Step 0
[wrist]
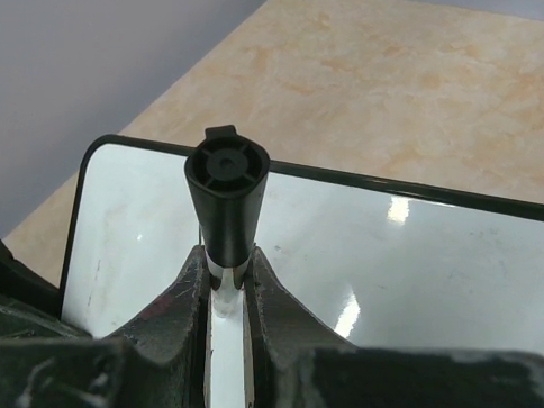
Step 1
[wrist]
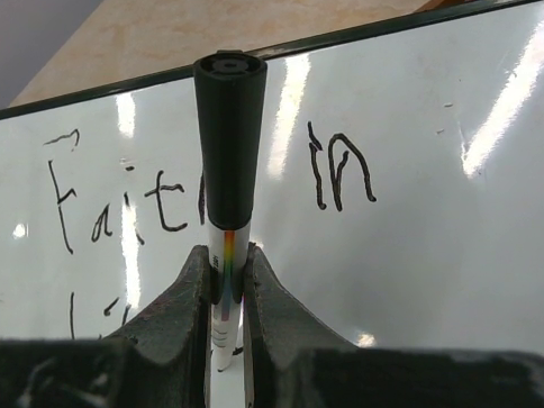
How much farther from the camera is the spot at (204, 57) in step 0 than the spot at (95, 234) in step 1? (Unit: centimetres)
42.0
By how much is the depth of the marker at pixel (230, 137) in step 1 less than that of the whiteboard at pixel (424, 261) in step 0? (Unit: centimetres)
9.7
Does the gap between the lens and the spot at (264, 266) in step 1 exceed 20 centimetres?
No.
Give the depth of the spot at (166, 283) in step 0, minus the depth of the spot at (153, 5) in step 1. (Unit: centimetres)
-36.8
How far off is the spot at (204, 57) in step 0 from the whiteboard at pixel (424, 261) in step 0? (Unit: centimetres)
54.9
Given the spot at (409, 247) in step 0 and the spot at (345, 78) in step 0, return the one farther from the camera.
spot at (345, 78) in step 0
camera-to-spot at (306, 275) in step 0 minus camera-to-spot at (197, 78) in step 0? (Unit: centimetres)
-41.7
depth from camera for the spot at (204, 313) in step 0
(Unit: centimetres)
9.8
